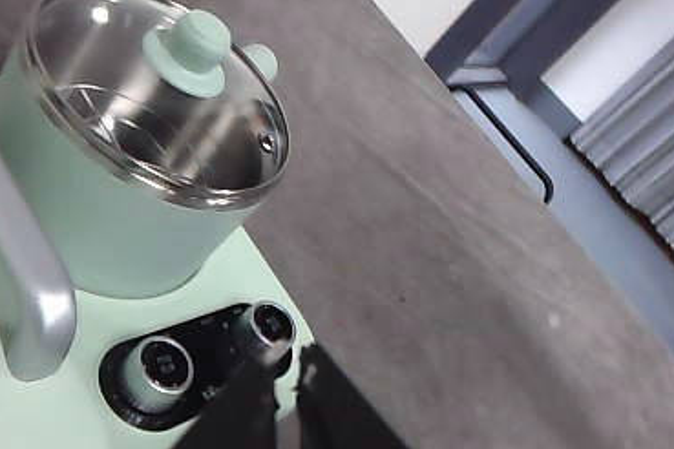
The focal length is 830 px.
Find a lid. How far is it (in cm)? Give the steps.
Location: (141, 77)
Edges: (28, 26), (286, 155)
Apparent size = sqrt((286 - 28)**2 + (155 - 26)**2) = 288 px
Actual size ~ 15.2 cm
Depth = focal length * actual size / apparent size = 830 * 15.2 / 288 = 43.8 cm
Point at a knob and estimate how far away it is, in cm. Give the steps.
Location: (157, 365)
Edges: (129, 401), (183, 346)
Apparent size = sqrt((183 - 129)**2 + (401 - 346)**2) = 77 px
Actual size ~ 3.7 cm
Depth = focal length * actual size / apparent size = 830 * 3.7 / 77 = 39.9 cm
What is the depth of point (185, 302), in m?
0.469
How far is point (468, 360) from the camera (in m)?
0.692
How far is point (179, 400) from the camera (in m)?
0.413
